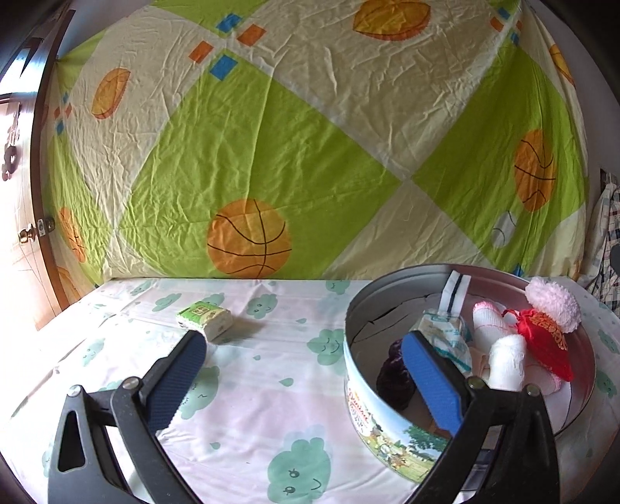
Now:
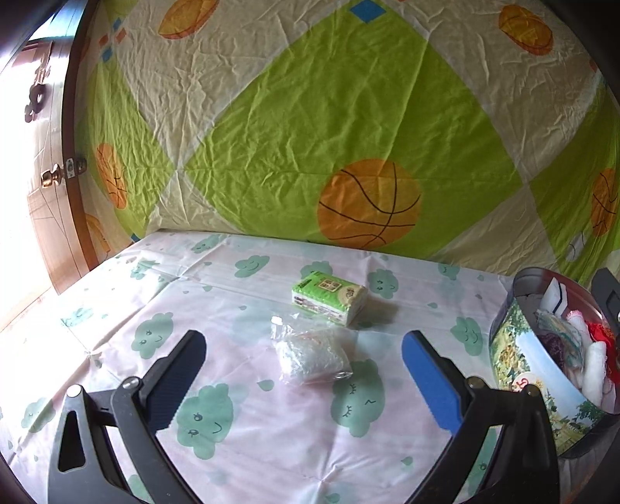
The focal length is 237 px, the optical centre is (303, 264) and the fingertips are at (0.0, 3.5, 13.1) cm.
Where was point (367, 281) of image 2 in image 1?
[247, 305]
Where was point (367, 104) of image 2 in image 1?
[226, 155]
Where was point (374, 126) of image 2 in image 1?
[233, 172]
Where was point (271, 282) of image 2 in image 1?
[174, 313]
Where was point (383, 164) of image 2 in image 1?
[246, 202]
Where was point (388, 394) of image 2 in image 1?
[220, 392]
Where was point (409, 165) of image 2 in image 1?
[267, 197]
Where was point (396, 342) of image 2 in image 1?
[245, 353]
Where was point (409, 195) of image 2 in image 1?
[275, 224]
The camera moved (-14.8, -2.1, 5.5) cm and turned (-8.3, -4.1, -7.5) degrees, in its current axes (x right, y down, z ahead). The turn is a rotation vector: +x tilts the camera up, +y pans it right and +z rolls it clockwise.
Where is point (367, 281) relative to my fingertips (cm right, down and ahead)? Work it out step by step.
Same point in image 1: (247, 305)
Lens distortion: small
Corrected for the turn = (247, 305) rotated by (8.3, 4.1, 7.5) degrees = (263, 264)
Disparity in x = 263 - 367 = -104 px
Pixels from centre = 263 - 303 = -40 px
Depth = (focal length × move right - pixels from centre × move ahead) / disparity = (237 × (-14.8) - (-40) × 5.5) / (-104) = (-3507.6 - (-220)) / (-104) = -3287.6 / (-104) = 31.6 cm
Right of the camera ≈ 8.8 cm
Down from the camera ≈ 2.2 cm
Offset = (right, down, depth) - fingertips = (8.8, 2.2, 31.6) - (0.0, 3.5, 13.1) = (8.8, -1.3, 18.5) cm
Between the fingers? no
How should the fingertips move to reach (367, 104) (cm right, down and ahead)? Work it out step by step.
Same point in image 1: (226, 155)
Lens distortion: too large to triangulate
Estimated depth ≈ 23.7 cm
Right of the camera ≈ 8.0 cm
Down from the camera ≈ -19.8 cm
Offset = (right, down, depth) - fingertips = (8.0, -19.8, 23.7) - (0.0, 3.5, 13.1) = (8.0, -23.3, 10.6) cm
Between the fingers? no
